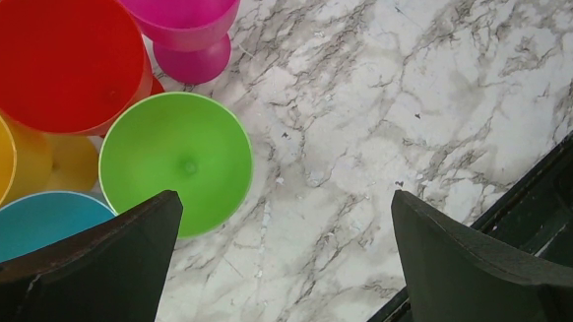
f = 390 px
Query: Suppose a robot must pull the cyan cup at (38, 220), not push it, so it ends up further off-centre in the image. Which side of the cyan cup at (38, 220) should the gripper hold, left or right?
Result: Left.
Query: For someone standing behind the camera and looking the same way, is the red cup at (69, 66) to their left or right?
Result: Left.
Query: Scanning sideways across the image, starting from which edge, right or left, would the red cup at (69, 66) turn up later?
Result: Right.
Query: If every pixel's x were replaced by width minus x, which side would the yellow cup at (19, 155) land on, right or left?
Result: Right.
